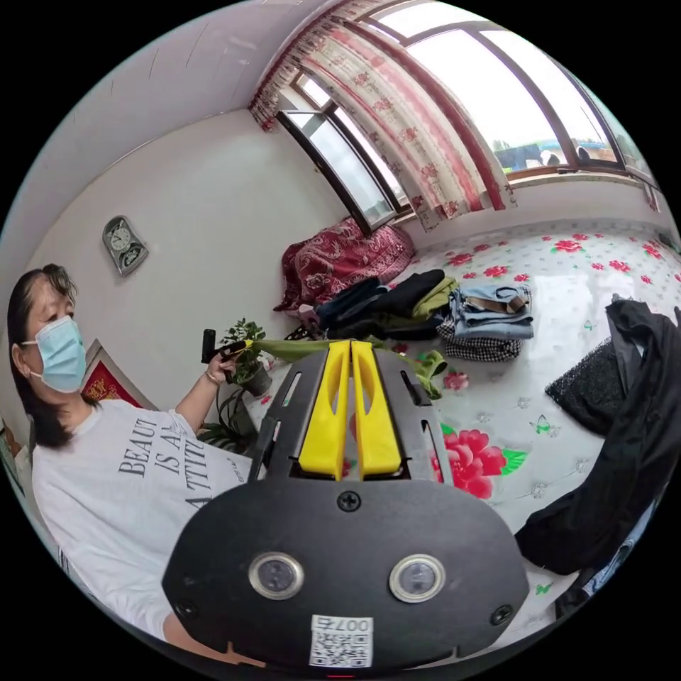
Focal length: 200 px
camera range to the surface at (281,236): 1.61 meters
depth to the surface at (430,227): 1.42 meters
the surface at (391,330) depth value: 0.89 meters
